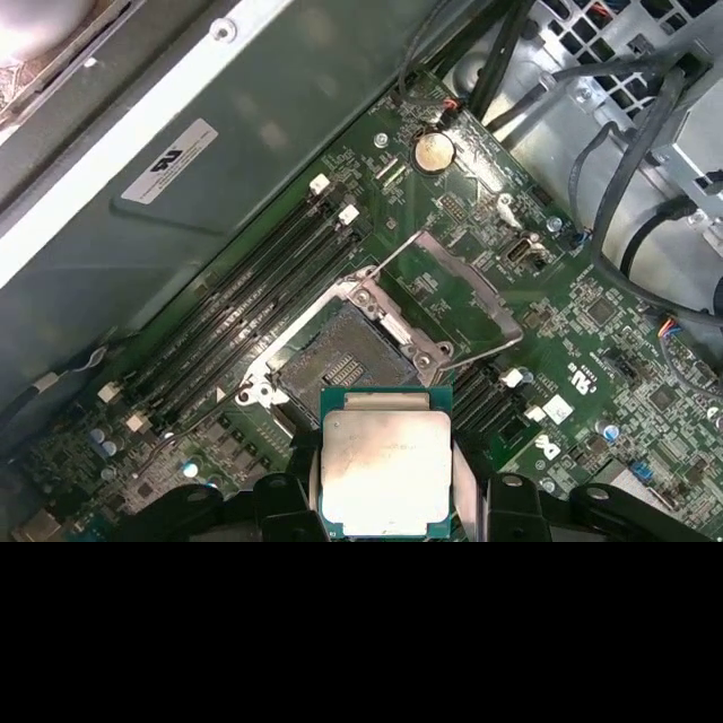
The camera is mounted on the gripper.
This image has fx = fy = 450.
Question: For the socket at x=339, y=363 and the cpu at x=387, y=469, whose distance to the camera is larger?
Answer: socket

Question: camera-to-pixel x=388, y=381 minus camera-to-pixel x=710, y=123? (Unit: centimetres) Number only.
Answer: 8.2

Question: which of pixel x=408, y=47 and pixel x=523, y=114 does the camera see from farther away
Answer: pixel x=523, y=114

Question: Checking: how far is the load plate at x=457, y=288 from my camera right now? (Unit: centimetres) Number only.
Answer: 23.9

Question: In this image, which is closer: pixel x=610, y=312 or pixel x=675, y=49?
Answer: pixel x=675, y=49

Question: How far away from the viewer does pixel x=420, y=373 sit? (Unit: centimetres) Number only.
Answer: 23.6

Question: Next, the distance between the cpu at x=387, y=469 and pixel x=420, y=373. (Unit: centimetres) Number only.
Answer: 9.0

